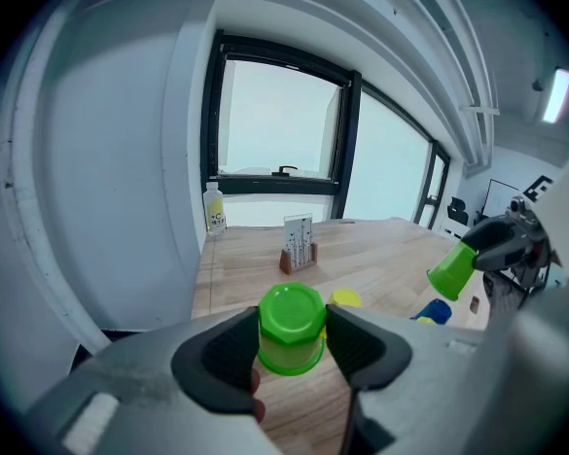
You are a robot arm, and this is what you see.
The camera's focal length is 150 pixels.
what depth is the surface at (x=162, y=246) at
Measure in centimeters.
49.9 cm
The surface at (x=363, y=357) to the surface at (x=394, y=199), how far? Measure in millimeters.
1809 mm
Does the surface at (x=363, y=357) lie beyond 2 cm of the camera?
Yes
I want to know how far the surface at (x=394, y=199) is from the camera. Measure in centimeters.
137.9 cm
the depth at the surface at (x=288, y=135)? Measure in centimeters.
85.1 cm
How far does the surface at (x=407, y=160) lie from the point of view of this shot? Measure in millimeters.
1257 mm
